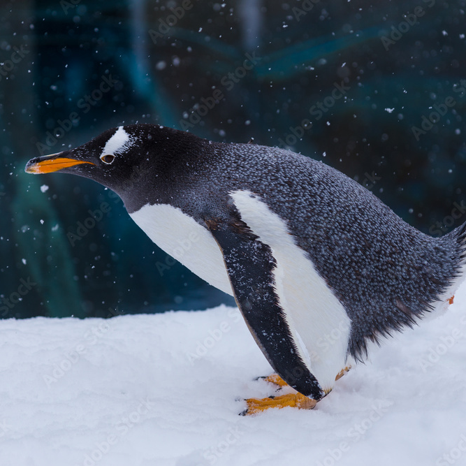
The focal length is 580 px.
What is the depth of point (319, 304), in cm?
71.6
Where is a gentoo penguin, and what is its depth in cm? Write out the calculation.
Position in the image: (290, 243)
Opposite edges: (32, 159), (448, 299)
Size in the image = √((448 - 32)² + (299 - 159)²) = 439 px
Actual size ≈ 55.0 cm
Distance = focal length × actual size / size in the image = 580 × 55.0 / 439 = 72.7 cm
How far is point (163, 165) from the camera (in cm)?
76.6
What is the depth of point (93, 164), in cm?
78.5
